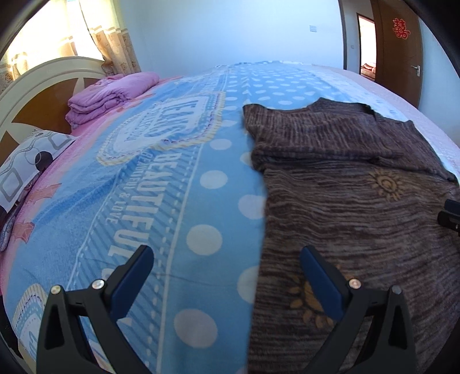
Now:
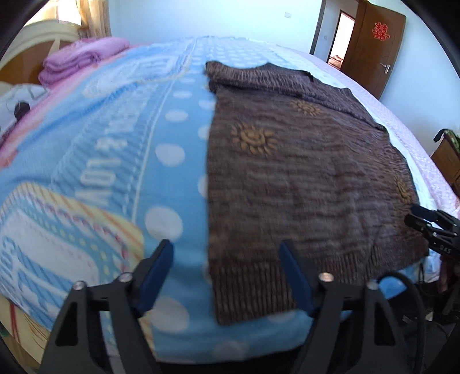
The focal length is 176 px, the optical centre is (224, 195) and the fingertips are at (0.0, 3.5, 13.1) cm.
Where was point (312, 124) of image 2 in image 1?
[398, 223]
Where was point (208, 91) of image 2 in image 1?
[251, 169]
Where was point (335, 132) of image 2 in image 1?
[423, 232]
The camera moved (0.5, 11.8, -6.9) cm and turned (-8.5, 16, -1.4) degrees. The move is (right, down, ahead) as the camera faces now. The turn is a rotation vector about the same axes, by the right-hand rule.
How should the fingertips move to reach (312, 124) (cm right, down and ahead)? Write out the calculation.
In image 1: (398, 223)
Lens distortion: too large to triangulate
Depth ≈ 22.4 cm
Right of the camera ≈ 13.1 cm
Down from the camera ≈ -10.7 cm
From the fingertips = (right, down, depth) - fingertips = (13.1, -10.7, 22.4) - (0.0, 3.5, 13.1) = (13.1, -14.2, 9.3) cm
If I closed now, would that point be between the fingertips? no
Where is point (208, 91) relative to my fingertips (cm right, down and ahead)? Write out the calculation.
In image 1: (251, 169)
Lens distortion: too large to triangulate
Depth ≈ 25.7 cm
Right of the camera ≈ -2.6 cm
Down from the camera ≈ -17.4 cm
From the fingertips = (right, down, depth) - fingertips = (-2.6, -17.4, 25.7) - (0.0, 3.5, 13.1) = (-2.6, -20.9, 12.6) cm
If I closed now, would that point be between the fingertips? no
